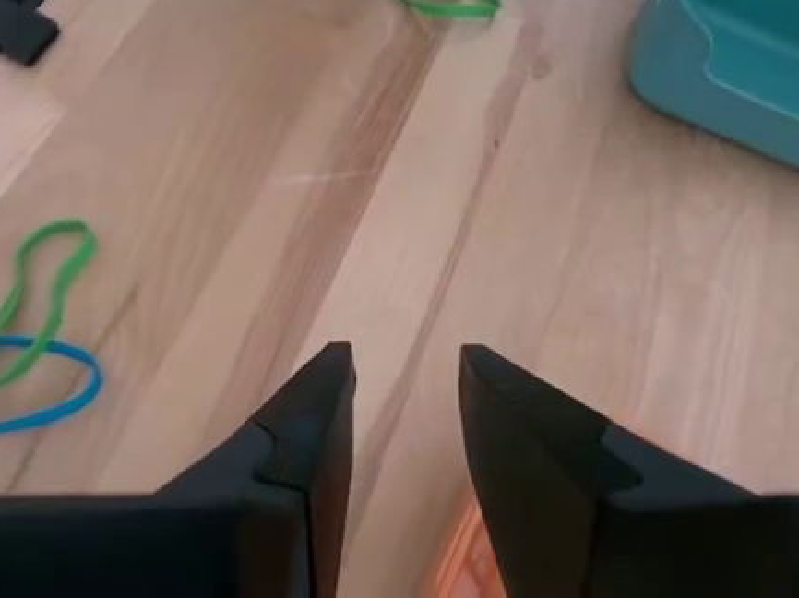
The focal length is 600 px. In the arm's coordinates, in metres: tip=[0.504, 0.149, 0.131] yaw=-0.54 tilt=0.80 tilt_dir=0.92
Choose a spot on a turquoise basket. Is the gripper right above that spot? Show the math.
Turquoise basket: pixel (785, 45)
Spot straight below the gripper: (339, 463)
Error right in the image ≈ 0.256 m
Error up in the image ≈ 0.236 m
Image right, in the arm's axes = (cos(yaw), sin(yaw)) = (cos(-0.54), sin(-0.54)) = (0.858, -0.514)
Image up, in the arm's axes = (-sin(yaw), cos(yaw)) = (0.514, 0.858)
Move = error right × image right + error up × image up = 0.256 × (0.858, -0.514) + 0.236 × (0.514, 0.858) = (0.341, 0.071) m
Target = tip + move = (0.504, 0.149) + (0.341, 0.071) = (0.845, 0.220) m
Length of the move = √(0.341² + 0.071²) = 0.348 m
Lined up (within 0.02 m)? 0.348 ≥ 0.02, so no
